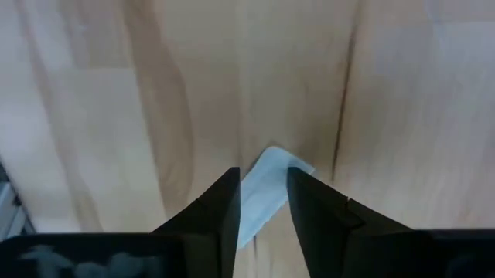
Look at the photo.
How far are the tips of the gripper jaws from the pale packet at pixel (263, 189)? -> 6 mm
